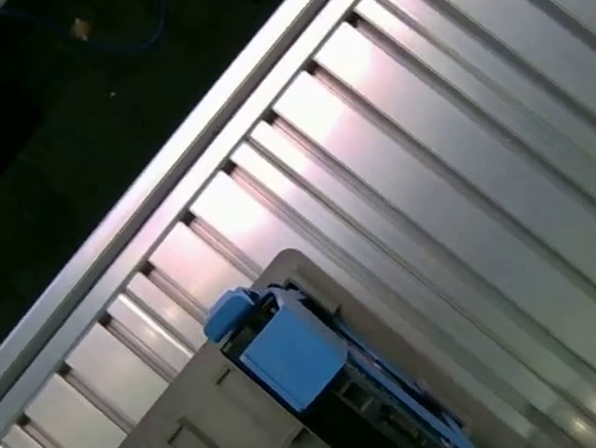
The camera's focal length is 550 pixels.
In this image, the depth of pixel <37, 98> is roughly 125.1 cm.
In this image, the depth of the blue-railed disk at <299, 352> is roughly 16.4 cm.
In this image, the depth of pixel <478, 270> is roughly 31.3 cm.
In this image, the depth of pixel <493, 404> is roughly 30.3 cm.
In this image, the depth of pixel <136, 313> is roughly 33.4 cm.
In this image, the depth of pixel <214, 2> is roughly 123.8 cm.
